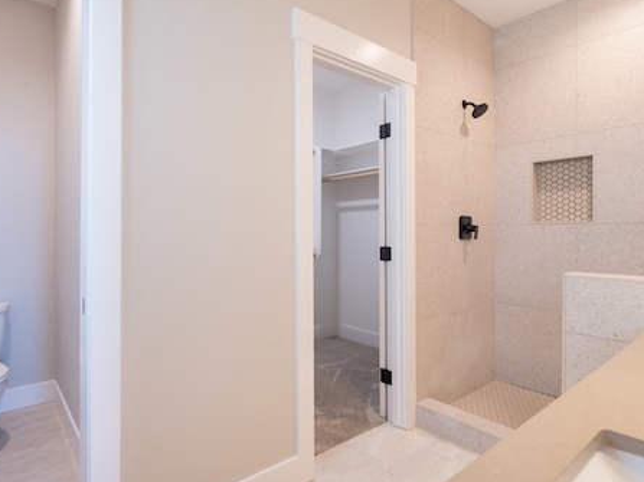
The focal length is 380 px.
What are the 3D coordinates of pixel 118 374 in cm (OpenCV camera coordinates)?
(-71, 47, 130)

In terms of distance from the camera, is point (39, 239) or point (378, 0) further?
point (39, 239)

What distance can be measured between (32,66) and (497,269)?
12.1 feet

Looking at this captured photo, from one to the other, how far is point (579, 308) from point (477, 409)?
3.88ft

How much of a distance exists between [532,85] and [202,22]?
7.97 feet

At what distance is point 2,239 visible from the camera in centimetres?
238

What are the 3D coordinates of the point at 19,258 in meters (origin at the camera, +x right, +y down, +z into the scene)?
(-2.06, 0.11, 2.45)

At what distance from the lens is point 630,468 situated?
2.43 feet

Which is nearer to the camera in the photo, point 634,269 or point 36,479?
point 36,479

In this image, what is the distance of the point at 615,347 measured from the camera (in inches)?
63.4

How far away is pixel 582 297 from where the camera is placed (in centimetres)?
169

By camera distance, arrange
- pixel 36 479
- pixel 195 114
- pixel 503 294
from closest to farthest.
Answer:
pixel 195 114 → pixel 36 479 → pixel 503 294

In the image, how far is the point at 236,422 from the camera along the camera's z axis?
160cm

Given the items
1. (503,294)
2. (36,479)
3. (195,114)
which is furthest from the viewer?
(503,294)

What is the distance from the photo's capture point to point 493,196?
3003mm

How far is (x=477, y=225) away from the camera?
9.36ft

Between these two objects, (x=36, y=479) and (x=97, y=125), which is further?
(x=36, y=479)

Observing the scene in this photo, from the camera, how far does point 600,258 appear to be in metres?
2.56

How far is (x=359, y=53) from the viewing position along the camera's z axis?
1988mm

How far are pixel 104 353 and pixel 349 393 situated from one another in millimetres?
1988

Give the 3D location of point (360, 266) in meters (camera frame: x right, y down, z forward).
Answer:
(0.40, 0.27, 4.09)

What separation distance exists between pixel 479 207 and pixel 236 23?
2.12 meters

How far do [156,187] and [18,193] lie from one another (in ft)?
5.88
